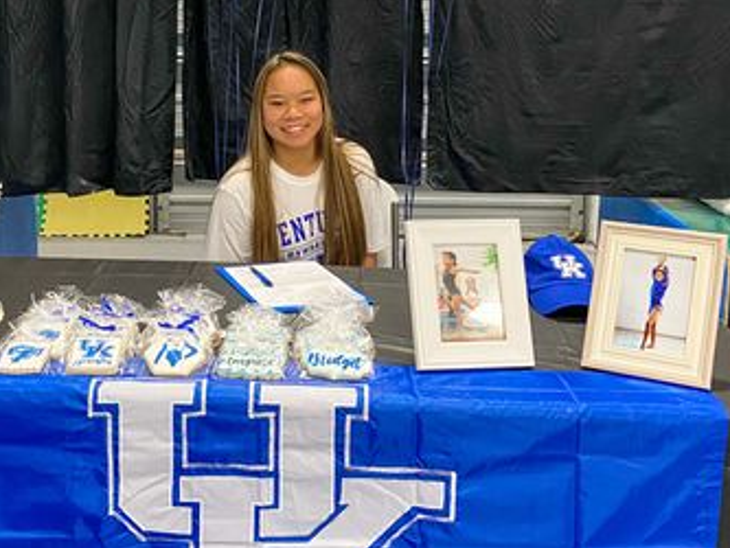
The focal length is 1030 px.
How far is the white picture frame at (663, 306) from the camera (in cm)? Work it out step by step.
Edges: (665, 227), (644, 379)
Physical span: about 23.6 cm
Span in the image = sqrt((665 - 644)^2 + (379 - 227)^2) = 153 px
Depth = focal length * physical span / span in the image = 1030 * 23.6 / 153 = 158.9 cm
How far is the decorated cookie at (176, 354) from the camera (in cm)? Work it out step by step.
Edges: (142, 354), (210, 354)
Physical span: about 10.6 cm
Span in the image = 210 - 142 = 68 px
Depth = focal length * physical span / span in the image = 1030 * 10.6 / 68 = 160.6 cm
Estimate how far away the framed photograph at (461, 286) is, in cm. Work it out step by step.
Edges: (467, 218), (467, 370)
Physical span: about 23.9 cm
Span in the image = 370 - 218 = 152 px
Depth = focal length * physical span / span in the image = 1030 * 23.9 / 152 = 162.0 cm
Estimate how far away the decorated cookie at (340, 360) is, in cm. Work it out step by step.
Edges: (297, 362), (374, 362)
Physical span: about 11.8 cm
Span in the image = 374 - 297 = 77 px
Depth = focal length * physical span / span in the image = 1030 * 11.8 / 77 = 157.8 cm
